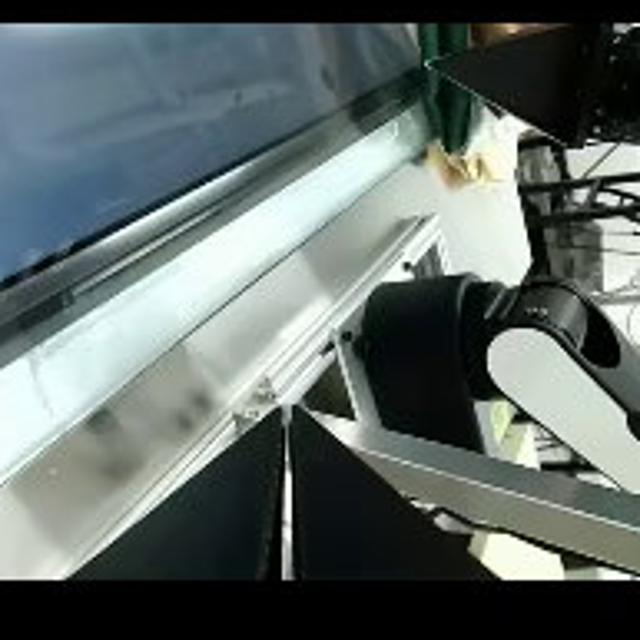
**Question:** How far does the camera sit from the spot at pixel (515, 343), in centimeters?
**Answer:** 50.7 cm

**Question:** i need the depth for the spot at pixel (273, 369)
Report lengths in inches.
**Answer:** 19.4 in

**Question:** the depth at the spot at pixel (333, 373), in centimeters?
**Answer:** 54.1 cm

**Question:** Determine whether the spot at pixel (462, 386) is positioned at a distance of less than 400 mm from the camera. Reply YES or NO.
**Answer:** NO

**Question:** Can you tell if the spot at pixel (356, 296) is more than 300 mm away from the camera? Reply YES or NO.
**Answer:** YES

